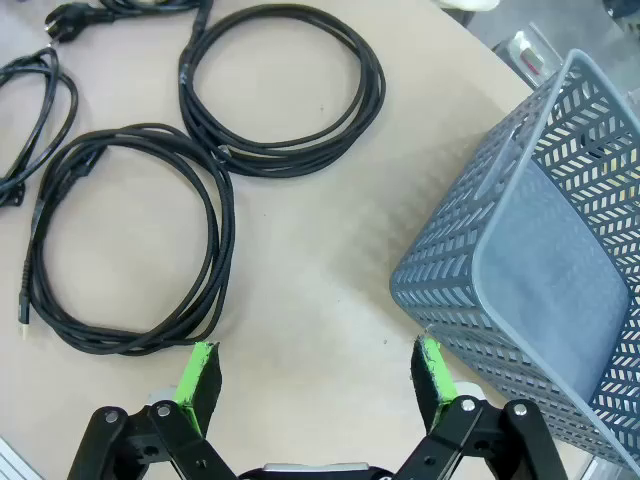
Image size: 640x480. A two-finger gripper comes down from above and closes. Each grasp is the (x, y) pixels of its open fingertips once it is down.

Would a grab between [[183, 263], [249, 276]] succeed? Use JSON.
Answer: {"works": true}

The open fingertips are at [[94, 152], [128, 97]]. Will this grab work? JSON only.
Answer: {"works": false, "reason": "finger_hits_object"}

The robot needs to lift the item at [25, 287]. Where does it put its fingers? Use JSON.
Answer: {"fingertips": [[191, 253], [248, 264]]}

